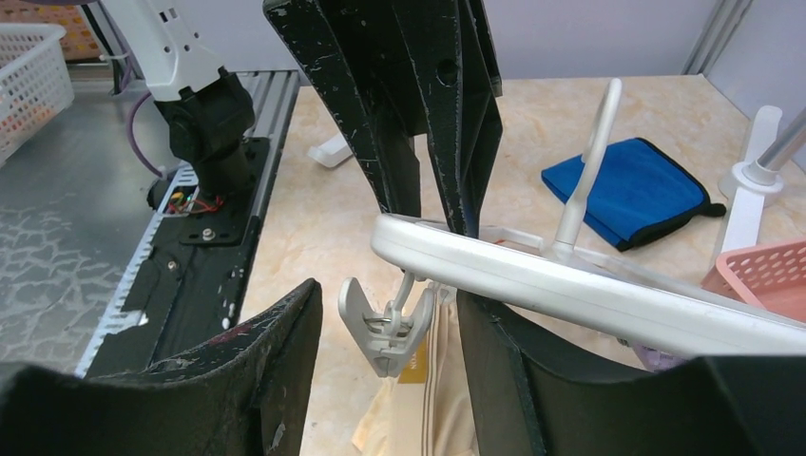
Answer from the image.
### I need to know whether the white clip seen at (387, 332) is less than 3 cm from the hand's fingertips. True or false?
True.

